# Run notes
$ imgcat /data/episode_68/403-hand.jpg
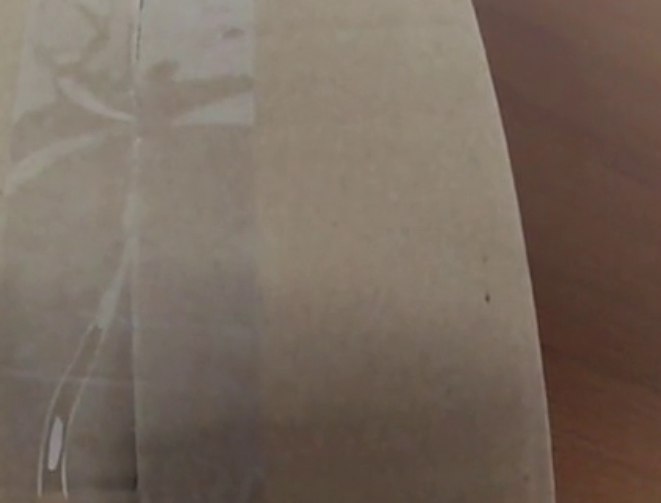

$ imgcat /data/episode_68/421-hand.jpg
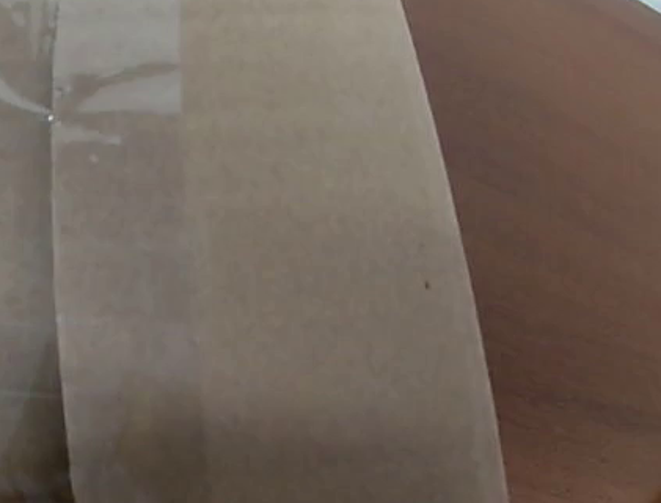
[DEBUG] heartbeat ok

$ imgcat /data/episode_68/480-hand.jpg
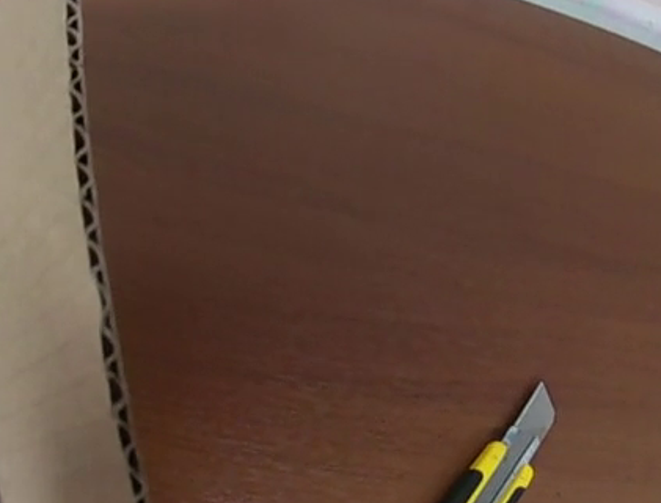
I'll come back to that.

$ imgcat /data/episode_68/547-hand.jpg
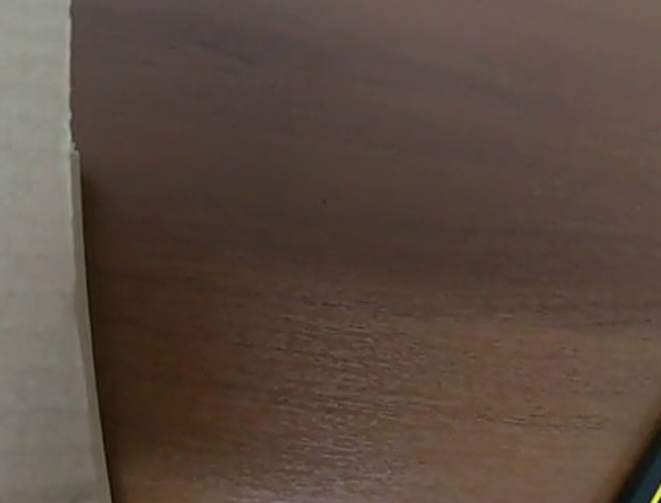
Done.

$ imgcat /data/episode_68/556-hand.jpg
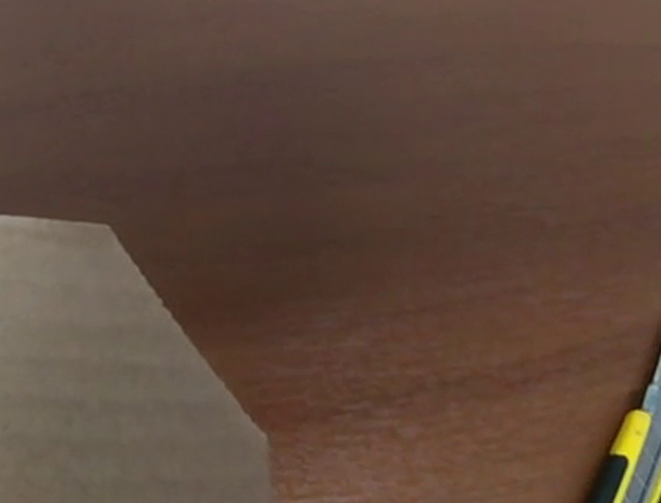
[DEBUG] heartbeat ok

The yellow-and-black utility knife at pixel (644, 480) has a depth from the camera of 21.6 cm.
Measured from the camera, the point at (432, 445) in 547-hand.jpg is 23.3 cm away.
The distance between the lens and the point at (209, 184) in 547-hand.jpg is 25.4 cm.
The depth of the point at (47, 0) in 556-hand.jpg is 31.3 cm.
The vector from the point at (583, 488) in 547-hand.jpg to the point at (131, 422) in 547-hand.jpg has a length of 17.4 cm.
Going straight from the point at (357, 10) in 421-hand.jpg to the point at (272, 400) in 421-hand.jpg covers 7.1 cm.
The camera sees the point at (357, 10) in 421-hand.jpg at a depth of 11.7 cm.
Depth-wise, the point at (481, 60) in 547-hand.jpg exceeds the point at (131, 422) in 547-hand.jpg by 3.9 cm.
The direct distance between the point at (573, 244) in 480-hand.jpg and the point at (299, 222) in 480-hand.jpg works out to 15.9 cm.
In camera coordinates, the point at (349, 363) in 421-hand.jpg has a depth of 9.8 cm.
